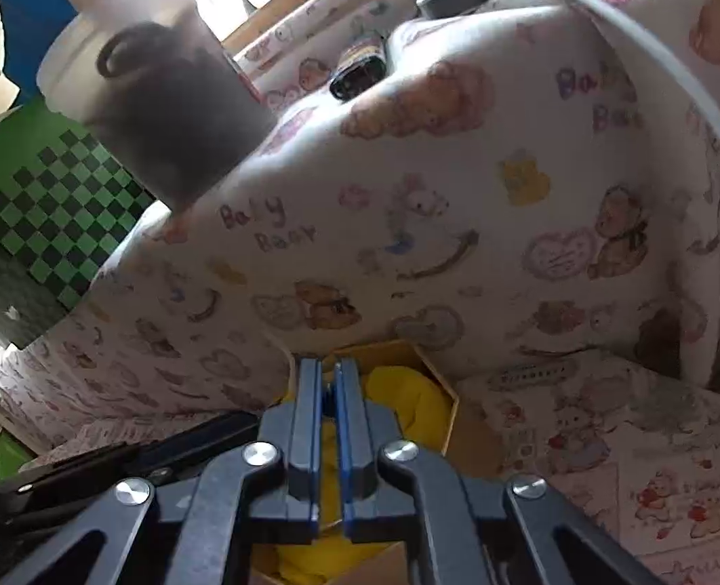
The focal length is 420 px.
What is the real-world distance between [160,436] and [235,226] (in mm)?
262

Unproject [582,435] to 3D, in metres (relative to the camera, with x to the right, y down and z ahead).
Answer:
(0.096, 0.062, 0.152)

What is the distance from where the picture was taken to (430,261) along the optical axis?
152 mm

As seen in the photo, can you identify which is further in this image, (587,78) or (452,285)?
(452,285)

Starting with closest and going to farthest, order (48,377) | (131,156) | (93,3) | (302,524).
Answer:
(302,524) < (93,3) < (131,156) < (48,377)

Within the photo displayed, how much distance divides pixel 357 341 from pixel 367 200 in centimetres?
8.8

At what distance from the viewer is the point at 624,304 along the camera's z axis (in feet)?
0.504

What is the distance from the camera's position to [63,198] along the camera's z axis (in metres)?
0.224

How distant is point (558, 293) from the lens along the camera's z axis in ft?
0.513

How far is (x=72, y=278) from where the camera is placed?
0.222 m

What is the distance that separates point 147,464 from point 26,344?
0.835 feet

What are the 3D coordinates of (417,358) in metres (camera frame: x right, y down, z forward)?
(0.025, 0.029, 0.180)

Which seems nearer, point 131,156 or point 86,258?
point 131,156

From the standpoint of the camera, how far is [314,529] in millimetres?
70

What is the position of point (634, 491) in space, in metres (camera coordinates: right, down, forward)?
(0.108, 0.079, 0.122)

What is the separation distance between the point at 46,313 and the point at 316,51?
24.6 cm

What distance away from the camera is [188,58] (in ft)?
0.500

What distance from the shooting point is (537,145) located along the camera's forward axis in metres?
0.115

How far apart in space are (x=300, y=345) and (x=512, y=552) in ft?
0.551

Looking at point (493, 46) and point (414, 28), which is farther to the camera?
point (414, 28)

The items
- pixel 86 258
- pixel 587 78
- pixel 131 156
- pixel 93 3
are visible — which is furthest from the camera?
pixel 86 258

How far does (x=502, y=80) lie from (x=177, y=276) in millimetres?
176

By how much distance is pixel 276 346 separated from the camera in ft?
0.731
